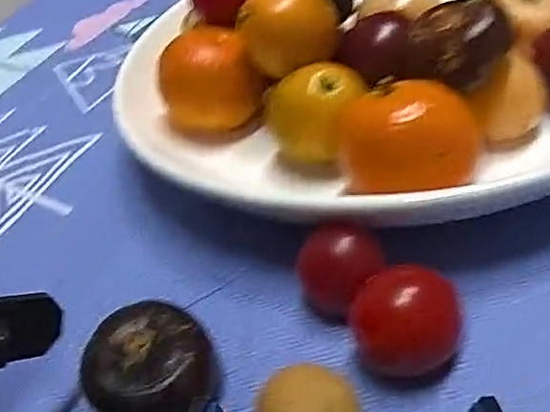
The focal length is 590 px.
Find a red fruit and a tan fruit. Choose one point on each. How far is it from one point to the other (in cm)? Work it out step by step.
Red fruit: at (407, 316), depth ≈ 14.8 cm
Tan fruit: at (305, 407), depth ≈ 13.8 cm
Gap across the image ≈ 3.3 cm
Depth gap = 14.8 - 13.8 = 1.0 cm
Total distance = √(gap across the image² + depth gap²) = √(3.3² + 1.0²) = 3.4 cm
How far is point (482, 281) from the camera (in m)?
0.18
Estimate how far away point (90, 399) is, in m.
0.15
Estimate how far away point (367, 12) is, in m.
0.24
